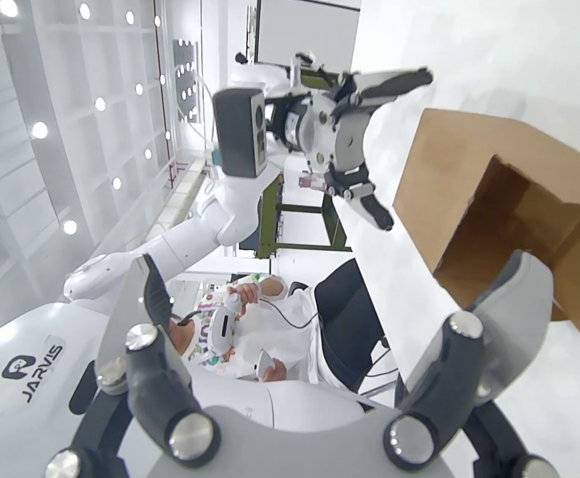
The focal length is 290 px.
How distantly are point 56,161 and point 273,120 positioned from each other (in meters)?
5.89

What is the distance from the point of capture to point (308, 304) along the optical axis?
103.7cm

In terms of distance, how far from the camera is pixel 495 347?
0.241 ft

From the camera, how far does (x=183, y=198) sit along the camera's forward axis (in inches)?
268.20

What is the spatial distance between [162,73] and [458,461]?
26.781 ft

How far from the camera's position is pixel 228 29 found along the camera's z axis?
18.419 ft

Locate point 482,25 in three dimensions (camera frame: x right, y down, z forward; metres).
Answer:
(0.169, -0.190, 0.228)

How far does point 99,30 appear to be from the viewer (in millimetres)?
4962

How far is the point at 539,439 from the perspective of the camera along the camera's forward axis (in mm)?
172

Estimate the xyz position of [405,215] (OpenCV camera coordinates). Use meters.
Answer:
(0.086, -0.018, 0.214)

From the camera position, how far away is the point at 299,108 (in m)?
0.29

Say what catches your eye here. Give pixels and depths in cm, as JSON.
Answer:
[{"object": "carton", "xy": [480, 147], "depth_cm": 13.6}]

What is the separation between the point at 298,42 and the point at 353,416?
1774mm

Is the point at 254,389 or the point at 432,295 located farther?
the point at 254,389

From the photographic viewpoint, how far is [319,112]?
27.0 cm

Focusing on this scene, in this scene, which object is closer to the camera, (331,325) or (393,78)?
(393,78)

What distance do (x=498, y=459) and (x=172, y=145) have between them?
8.16 m

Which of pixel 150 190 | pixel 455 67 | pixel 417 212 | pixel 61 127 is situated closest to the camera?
pixel 417 212
